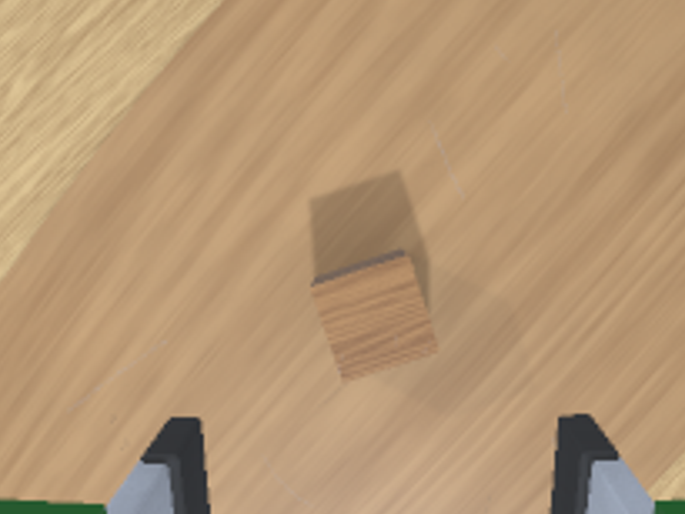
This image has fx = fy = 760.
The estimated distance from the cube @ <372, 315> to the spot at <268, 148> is 8.9 cm.
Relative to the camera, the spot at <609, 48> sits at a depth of 32.1 cm.
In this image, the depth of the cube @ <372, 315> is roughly 29.1 cm.
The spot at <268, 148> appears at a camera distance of 32.6 cm.
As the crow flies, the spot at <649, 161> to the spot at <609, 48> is 5.4 cm.
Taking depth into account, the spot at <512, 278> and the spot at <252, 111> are 13.5 cm apart.
